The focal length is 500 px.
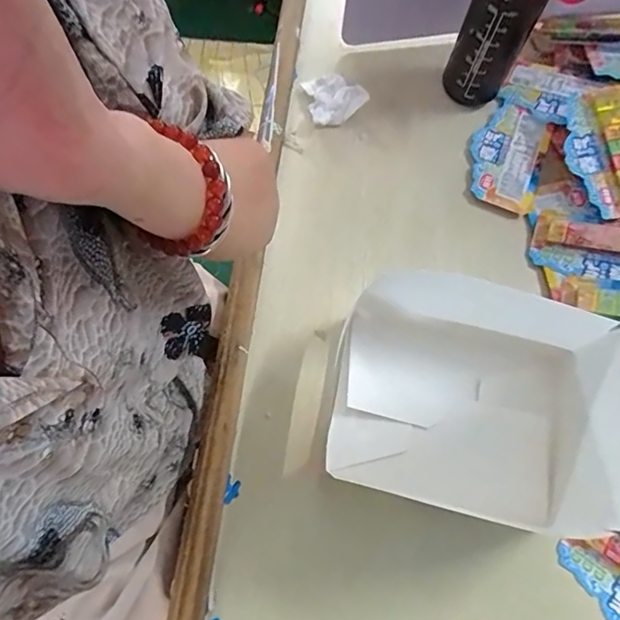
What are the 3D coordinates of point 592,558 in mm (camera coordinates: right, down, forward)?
(237, 209, 423)

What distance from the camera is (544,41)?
62.8 cm

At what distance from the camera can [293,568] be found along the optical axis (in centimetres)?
41.6

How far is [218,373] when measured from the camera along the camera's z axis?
458mm

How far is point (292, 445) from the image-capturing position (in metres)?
0.45

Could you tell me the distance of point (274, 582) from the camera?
0.41m

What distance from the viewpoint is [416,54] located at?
2.072 feet

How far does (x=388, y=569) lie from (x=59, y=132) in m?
0.41

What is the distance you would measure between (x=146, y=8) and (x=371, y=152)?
1.182ft

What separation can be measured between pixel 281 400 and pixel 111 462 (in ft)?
0.61

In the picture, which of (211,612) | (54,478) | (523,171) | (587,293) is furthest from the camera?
(523,171)

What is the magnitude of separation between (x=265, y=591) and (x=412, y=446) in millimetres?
171

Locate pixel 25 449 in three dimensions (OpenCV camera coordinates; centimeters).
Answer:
(-12.8, 6.3, 22.7)

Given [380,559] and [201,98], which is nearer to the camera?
[201,98]

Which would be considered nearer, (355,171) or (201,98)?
(201,98)

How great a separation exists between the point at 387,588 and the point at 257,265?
1.002ft

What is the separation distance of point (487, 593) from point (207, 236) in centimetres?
37.3

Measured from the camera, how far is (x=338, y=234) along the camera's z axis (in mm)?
535

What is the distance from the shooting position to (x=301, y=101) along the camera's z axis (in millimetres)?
577

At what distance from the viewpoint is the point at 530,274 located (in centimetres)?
51.9

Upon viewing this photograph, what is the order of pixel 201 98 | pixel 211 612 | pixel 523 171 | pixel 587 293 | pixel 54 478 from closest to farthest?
pixel 54 478
pixel 201 98
pixel 211 612
pixel 587 293
pixel 523 171

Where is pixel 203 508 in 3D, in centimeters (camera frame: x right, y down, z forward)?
(-8.8, 16.3, 41.4)

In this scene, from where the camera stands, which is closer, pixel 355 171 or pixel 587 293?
pixel 587 293
